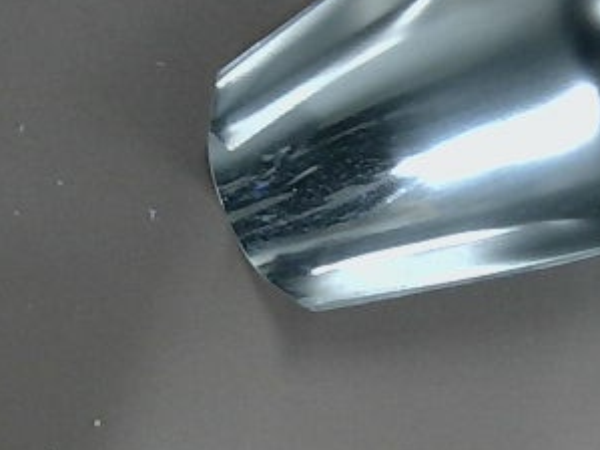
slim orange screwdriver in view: N
